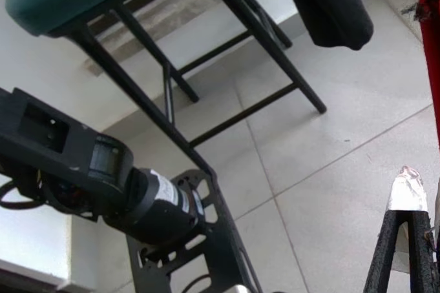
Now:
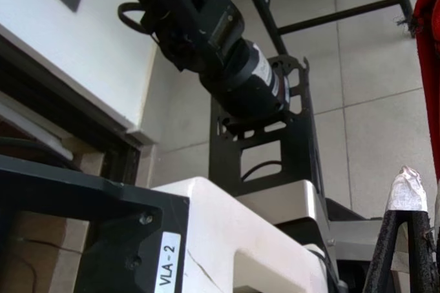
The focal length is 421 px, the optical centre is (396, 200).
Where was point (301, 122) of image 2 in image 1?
[220, 229]
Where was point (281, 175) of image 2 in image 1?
[212, 288]
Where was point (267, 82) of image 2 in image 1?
[175, 201]
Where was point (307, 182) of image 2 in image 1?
[240, 287]
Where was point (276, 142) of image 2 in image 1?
[201, 257]
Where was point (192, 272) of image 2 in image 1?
out of view
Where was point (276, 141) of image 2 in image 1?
[200, 255]
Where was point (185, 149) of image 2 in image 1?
[124, 287]
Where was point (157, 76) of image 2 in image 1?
[78, 223]
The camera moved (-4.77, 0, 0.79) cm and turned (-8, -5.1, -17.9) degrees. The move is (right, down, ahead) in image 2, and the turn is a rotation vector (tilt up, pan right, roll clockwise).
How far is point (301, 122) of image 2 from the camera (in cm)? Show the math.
In image 1: (220, 229)
Lens distortion: small
Without the rotation = (220, 229) rotated by (8, 5.1, 17.9) degrees = (269, 122)
Shift in x = 269 - 301 = -32 px
Pixels from centre = 269 - 396 = -127 px
Depth = (focal length * move right - pixels from centre * move ahead) / shift = (421 * (-4.77) - (-127) * 0.79) / (-32) = (-2008.17 - (-100.33)) / (-32) = -1907.84 / (-32) = 59.6 cm
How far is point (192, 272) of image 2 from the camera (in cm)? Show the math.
In image 1: out of view, so can't triangulate
Depth ≈ 25.4 cm
